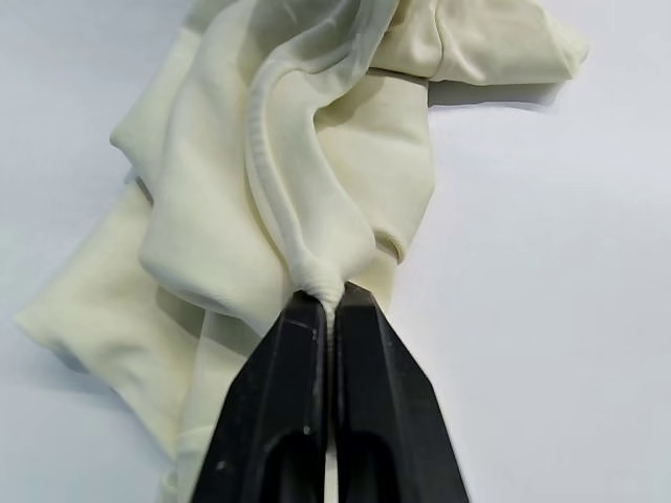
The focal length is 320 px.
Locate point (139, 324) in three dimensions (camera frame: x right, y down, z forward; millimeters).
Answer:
(-75, 21, 123)

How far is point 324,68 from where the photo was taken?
13.2cm

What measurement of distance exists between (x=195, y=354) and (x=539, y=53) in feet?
0.694

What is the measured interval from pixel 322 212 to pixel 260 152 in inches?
1.25

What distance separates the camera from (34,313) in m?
0.118

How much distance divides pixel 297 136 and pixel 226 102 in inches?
1.29

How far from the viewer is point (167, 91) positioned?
0.136 metres

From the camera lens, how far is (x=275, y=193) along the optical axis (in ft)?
0.349

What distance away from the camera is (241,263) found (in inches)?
4.06

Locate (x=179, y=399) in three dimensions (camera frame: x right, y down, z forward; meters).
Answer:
(-0.059, 0.049, 0.121)

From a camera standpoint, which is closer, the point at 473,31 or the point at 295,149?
the point at 295,149

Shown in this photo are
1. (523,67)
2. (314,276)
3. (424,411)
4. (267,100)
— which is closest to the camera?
(424,411)

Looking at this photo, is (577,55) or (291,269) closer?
(291,269)

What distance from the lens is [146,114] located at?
5.23 inches

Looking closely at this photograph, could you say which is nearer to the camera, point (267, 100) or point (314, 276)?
point (314, 276)

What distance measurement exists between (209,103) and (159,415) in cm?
11.9

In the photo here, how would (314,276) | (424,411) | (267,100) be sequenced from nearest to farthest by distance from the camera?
(424,411) < (314,276) < (267,100)

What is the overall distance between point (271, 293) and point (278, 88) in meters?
0.079

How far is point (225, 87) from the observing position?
12.2 centimetres

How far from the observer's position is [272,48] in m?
0.132

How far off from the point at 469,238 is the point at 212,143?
127mm

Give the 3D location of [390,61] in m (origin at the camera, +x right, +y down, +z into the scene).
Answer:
(0.026, -0.096, 0.146)

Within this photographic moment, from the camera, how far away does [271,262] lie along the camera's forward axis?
0.103 metres
